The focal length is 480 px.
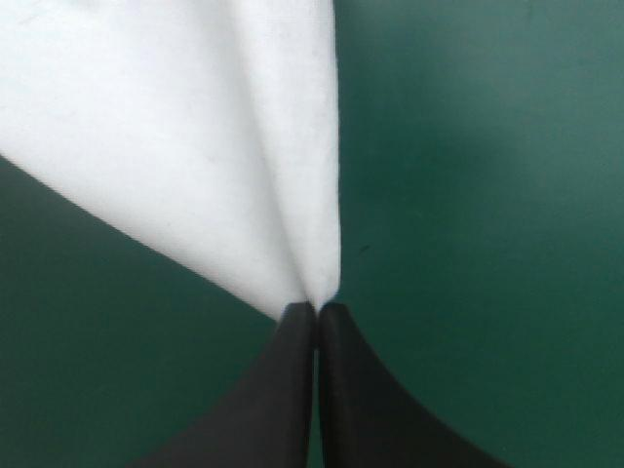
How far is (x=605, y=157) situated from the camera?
6.54 inches

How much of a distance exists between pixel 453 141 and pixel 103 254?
0.489ft

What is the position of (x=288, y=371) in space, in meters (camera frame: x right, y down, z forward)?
(-0.004, 0.028, 0.085)

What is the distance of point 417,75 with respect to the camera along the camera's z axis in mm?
166

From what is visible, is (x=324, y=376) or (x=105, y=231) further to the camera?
(x=105, y=231)

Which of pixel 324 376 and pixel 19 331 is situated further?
pixel 19 331

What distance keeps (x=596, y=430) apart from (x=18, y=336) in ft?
0.856

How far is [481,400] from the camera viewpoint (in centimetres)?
20.7

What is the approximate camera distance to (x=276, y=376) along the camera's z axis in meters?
0.084

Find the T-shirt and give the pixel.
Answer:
(196, 146)

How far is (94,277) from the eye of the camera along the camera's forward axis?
21.0 centimetres

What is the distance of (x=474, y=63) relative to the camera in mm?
162

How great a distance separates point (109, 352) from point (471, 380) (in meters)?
0.161

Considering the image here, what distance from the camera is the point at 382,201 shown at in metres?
0.183

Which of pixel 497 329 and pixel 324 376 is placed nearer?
pixel 324 376

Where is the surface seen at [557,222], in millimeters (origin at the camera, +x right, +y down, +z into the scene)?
(90, 4, 177)

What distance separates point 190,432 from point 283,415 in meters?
0.013

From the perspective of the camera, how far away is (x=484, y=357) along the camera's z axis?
0.200m
